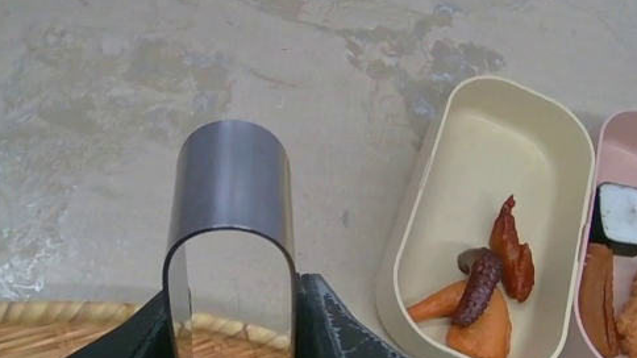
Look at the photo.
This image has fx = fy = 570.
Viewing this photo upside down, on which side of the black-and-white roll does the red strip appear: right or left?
right
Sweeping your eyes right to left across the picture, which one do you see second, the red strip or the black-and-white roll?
the red strip
